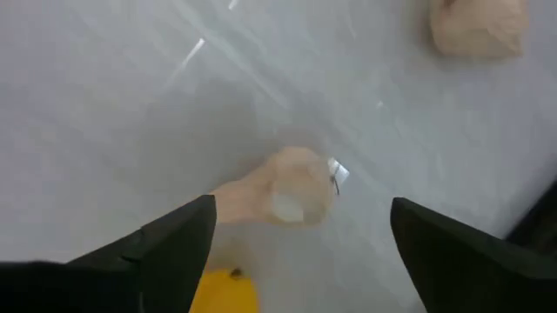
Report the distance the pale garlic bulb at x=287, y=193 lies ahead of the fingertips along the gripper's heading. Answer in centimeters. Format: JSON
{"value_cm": 2.2}
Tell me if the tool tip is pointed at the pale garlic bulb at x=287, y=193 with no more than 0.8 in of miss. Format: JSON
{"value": true}
